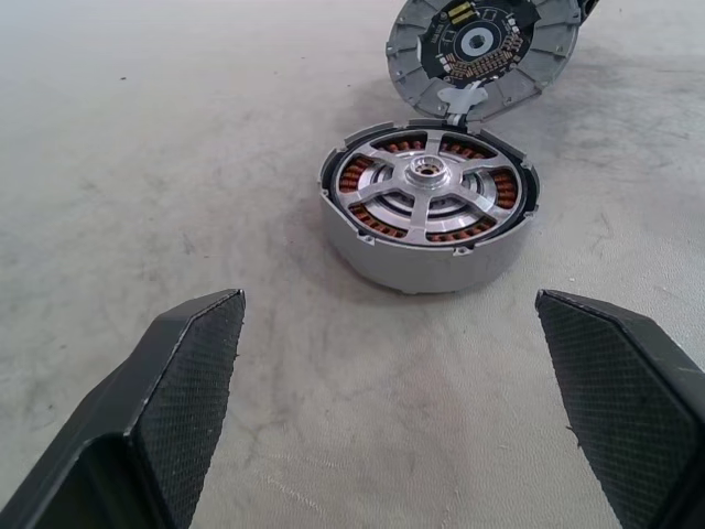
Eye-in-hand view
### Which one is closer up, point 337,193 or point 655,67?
Point 337,193

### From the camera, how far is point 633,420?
68 millimetres

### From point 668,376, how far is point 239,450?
114 millimetres

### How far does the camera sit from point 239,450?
133 millimetres

